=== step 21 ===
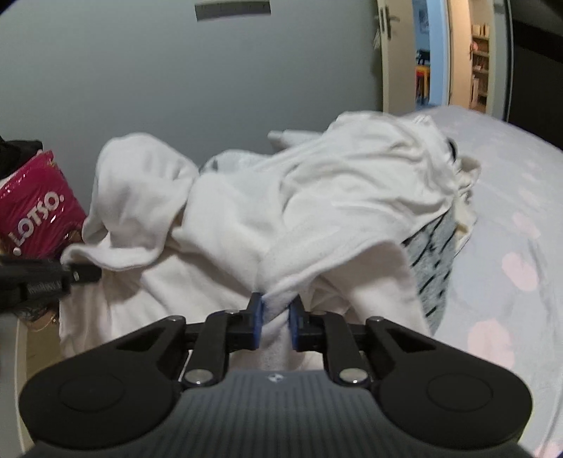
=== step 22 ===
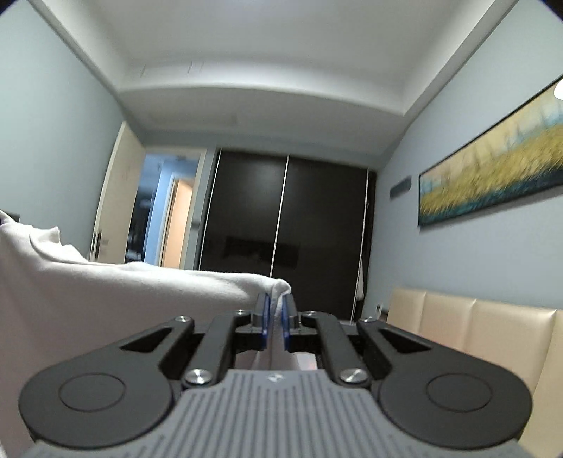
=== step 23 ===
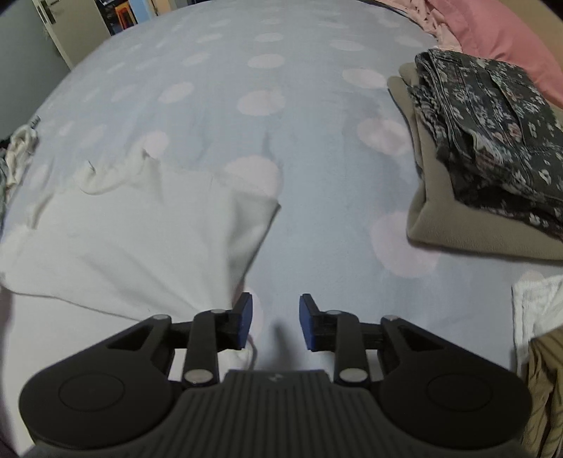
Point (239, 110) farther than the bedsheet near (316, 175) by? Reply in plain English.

Point (239, 110) is farther by 2.8 inches.

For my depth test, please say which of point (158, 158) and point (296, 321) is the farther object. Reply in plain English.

I think point (158, 158).

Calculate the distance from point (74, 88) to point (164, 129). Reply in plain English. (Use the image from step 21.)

That's roughly 20.0 inches.

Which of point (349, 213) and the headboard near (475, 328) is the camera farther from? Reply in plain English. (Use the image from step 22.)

Looks like point (349, 213).

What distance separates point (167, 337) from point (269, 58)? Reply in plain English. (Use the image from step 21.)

It comes to 58.9 inches.

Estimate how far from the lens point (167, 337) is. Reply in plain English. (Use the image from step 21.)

The depth is 2.9 inches.

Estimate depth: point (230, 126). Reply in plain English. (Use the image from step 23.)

About 13.2 inches.

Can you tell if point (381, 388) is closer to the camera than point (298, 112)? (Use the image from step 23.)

Yep.

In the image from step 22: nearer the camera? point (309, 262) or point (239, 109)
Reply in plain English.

Point (239, 109) is closer to the camera.

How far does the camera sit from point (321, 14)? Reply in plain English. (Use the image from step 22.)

It's roughly 52.9 inches from the lens.

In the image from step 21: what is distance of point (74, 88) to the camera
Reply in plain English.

Its depth is about 29.0 inches.

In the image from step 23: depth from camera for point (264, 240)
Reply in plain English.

Around 9.9 inches.

